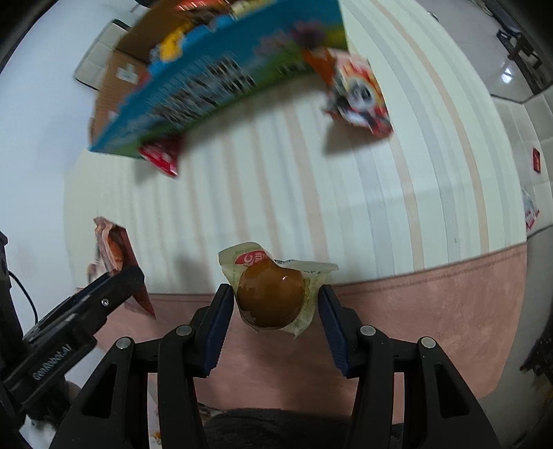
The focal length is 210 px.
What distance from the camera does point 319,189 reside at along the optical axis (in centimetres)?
20.8

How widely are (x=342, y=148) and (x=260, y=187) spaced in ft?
0.318

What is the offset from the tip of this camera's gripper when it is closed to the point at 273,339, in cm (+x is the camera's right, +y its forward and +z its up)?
(-0.5, 11.2, -9.6)

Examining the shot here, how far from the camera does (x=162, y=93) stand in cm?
16.3

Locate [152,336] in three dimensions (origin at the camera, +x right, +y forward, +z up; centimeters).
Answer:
(-25.8, 35.0, -21.6)

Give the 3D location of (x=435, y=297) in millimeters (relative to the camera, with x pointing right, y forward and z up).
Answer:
(167, 170, -68)

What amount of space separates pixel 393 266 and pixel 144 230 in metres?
0.371

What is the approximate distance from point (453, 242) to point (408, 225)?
57mm

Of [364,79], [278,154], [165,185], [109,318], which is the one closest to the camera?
[364,79]

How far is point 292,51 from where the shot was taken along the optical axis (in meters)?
0.153

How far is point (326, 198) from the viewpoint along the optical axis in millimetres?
207

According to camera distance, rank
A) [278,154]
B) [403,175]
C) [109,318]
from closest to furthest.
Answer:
[403,175] < [278,154] < [109,318]

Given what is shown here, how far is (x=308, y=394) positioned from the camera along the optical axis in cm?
23.2

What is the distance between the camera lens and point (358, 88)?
0.148m

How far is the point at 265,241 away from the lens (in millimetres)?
234

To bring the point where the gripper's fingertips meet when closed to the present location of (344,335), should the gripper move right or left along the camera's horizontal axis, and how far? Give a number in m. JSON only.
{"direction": "right", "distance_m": 0.027}

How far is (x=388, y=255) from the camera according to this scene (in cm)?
18.9

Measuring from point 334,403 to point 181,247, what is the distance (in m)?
0.314

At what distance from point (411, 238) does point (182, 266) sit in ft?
0.962

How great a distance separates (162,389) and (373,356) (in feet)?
0.242

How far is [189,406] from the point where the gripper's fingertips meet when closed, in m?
0.091

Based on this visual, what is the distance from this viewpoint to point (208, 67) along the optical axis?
0.492 ft

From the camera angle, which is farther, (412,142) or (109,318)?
(109,318)

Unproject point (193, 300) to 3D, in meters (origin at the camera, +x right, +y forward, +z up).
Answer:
(-0.122, 0.286, -0.100)

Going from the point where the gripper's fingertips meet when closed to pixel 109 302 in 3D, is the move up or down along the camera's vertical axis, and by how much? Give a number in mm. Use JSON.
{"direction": "down", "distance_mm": 22}

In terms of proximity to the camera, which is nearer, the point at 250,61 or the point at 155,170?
the point at 250,61

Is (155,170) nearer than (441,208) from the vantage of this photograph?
No
